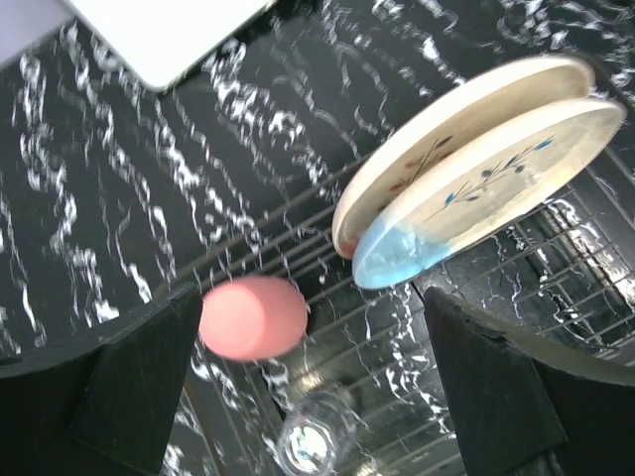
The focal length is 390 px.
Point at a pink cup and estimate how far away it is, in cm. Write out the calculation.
Position in the image: (254, 317)
Edge pixels: (253, 276), (253, 359)
Apparent span = 359 - 276 = 83 px
Actual span ≈ 6.4 cm
Distance from the camera = focal length * actual span / apparent span = 390 * 6.4 / 83 = 30.1 cm
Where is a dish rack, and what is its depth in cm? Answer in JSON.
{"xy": [554, 275], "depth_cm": 37.4}
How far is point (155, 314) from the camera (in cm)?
10.6
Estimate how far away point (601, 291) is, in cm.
36.1
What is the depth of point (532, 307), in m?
0.373
